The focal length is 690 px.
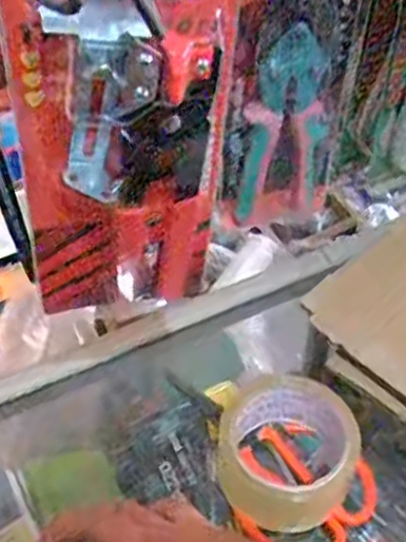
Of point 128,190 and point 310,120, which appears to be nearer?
point 128,190

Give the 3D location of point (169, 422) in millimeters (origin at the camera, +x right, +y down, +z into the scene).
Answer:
(-35, 156, 725)

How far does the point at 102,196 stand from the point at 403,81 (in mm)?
304

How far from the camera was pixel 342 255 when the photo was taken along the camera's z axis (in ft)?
2.191

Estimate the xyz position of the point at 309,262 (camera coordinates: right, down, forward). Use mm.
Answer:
(105, -9, 678)

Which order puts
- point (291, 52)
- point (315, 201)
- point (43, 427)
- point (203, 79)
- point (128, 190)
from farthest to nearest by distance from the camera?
point (43, 427), point (315, 201), point (291, 52), point (128, 190), point (203, 79)

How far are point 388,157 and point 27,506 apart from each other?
0.452 m

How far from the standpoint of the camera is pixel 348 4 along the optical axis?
0.482 metres

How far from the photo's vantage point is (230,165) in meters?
0.562

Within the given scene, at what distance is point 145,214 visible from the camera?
396 millimetres

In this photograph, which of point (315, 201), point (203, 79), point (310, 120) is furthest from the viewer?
point (315, 201)

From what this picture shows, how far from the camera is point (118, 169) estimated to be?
35.2 cm

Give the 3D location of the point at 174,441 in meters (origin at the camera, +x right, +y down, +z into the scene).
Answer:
(-0.028, 0.170, 0.703)

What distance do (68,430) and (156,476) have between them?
0.374 feet

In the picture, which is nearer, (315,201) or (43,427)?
(315,201)

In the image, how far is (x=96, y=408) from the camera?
744mm

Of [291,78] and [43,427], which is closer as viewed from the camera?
[291,78]

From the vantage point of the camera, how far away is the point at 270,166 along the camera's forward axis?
560 mm

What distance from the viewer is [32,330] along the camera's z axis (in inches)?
28.05

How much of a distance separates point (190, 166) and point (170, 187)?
0.020 meters

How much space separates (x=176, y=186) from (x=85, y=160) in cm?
5.2

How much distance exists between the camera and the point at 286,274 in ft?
2.227

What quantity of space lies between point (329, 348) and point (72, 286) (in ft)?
0.775
